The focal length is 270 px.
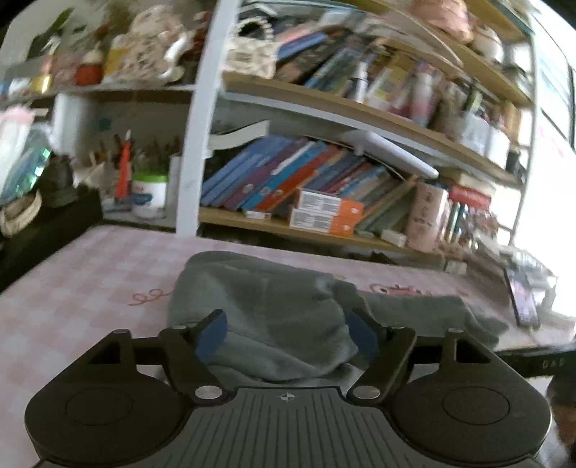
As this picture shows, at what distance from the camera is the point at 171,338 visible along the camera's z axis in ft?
0.279

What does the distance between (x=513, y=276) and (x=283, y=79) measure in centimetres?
68.7

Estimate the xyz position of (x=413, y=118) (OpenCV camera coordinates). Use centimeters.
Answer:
(30.3, -31.7, 55.1)

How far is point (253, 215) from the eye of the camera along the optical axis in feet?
1.879

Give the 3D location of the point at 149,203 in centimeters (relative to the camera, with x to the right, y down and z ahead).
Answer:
(-30.7, -10.0, 53.3)

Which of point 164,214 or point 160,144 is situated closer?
point 164,214

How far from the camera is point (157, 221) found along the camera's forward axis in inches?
21.87

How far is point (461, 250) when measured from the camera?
2.171ft

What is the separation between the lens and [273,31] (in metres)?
0.434

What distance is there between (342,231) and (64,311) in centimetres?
53.7

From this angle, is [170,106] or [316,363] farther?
[170,106]

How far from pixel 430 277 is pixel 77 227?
2.523 ft

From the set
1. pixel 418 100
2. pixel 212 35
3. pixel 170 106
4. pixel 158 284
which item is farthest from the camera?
pixel 170 106

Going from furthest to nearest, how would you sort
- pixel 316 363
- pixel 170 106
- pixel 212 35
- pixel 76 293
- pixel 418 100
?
1. pixel 170 106
2. pixel 418 100
3. pixel 212 35
4. pixel 76 293
5. pixel 316 363

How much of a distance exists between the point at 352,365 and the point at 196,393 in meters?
0.183

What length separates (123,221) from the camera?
0.536m

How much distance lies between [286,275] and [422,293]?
1.057 feet

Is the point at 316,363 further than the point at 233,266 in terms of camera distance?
No

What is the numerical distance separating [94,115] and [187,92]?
0.386 meters

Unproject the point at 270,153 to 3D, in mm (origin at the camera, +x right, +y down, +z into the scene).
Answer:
(-41, -211, 570)

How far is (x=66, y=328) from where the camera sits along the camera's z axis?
0.640 feet

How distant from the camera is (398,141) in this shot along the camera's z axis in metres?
0.637

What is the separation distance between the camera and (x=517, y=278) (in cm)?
45.4
